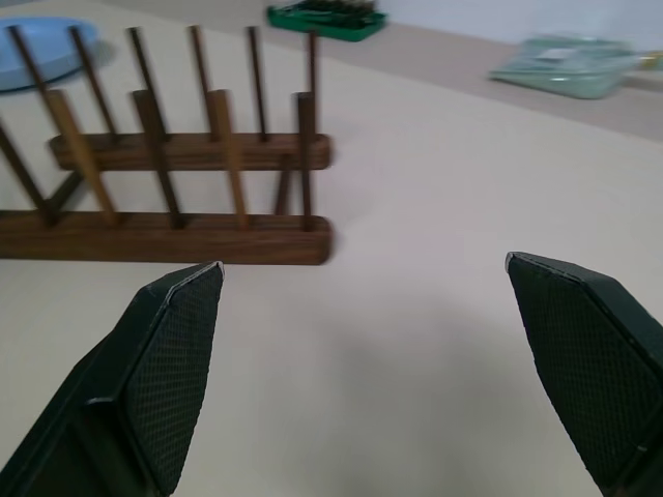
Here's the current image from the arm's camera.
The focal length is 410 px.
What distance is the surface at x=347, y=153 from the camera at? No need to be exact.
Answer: approximately 13 in
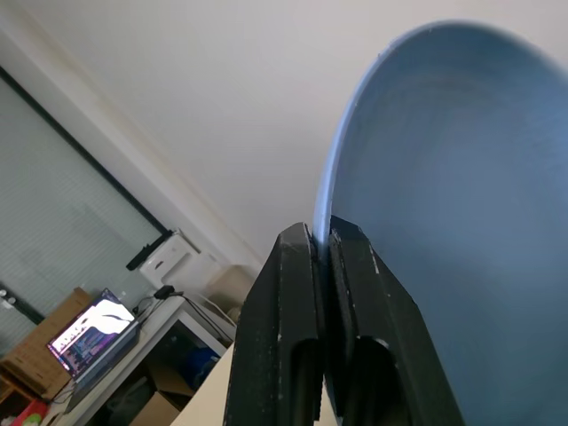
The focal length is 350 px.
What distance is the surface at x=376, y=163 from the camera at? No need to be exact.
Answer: approximately 5 in
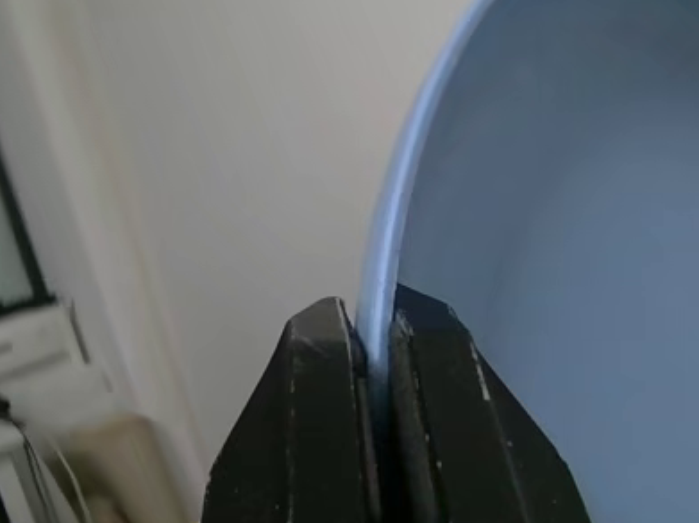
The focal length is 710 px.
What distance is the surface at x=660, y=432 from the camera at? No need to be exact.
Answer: approximately 6 in
